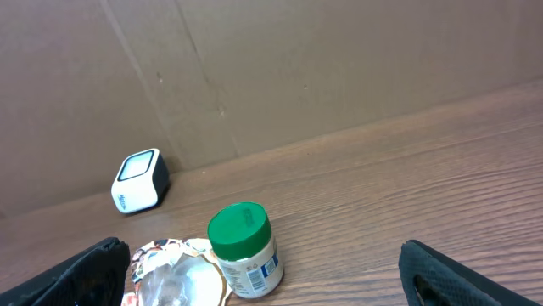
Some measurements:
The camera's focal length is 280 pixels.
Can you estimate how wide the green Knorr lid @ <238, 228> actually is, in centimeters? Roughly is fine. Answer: 6 cm
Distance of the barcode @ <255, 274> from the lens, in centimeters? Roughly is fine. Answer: 28 cm
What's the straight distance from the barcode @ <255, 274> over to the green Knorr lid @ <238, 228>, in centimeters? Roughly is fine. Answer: 5 cm
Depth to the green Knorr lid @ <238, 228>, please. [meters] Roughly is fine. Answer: 0.28 m
